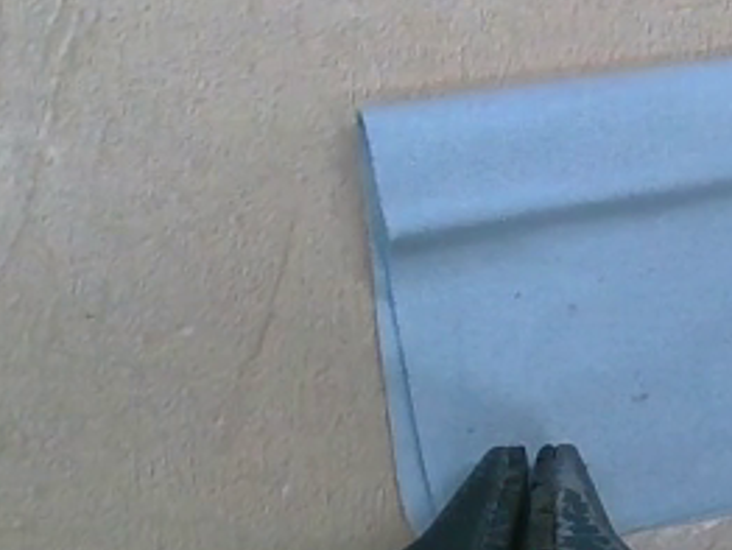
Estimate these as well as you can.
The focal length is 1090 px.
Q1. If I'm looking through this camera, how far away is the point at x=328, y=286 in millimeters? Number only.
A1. 150

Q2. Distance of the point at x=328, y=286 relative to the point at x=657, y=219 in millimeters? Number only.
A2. 47

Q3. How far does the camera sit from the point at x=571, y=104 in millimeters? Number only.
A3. 150

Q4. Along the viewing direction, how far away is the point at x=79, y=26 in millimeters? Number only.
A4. 149

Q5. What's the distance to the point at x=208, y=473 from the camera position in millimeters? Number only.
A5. 150

